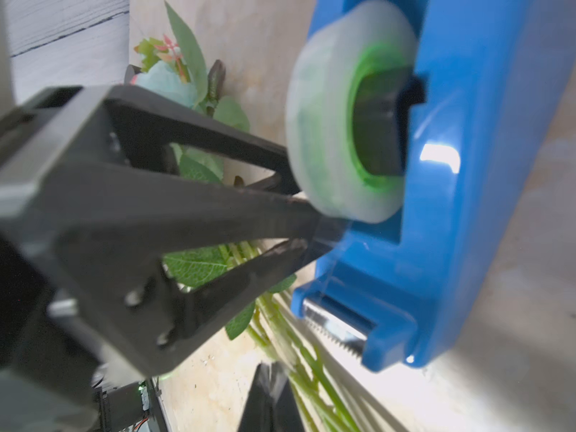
Question: From the viewpoint of this shot, is pixel 108,374 under 4 inches away?
Answer: yes

Question: Measure the straight-line distance from pixel 457,383 to pixel 108,374. [inches] A rough figure will do. Digits only.
Answer: 5

Question: I need to know which of pixel 223,189 and pixel 457,383 is farther from the camera.
Answer: pixel 457,383

Question: whats closer to the camera pixel 558,416 or pixel 365,385
Answer: pixel 558,416

Question: Estimate depth: pixel 445,385. [inches] A rough figure will do. Digits only.
Answer: 4

Question: What distance is pixel 446,172 from the camera at in inches? A rough figure will do. Digits only.
Answer: 2

Question: How far is pixel 223,189 from pixel 445,385 in inches? A rough figure will do. Digits only.
Answer: 4

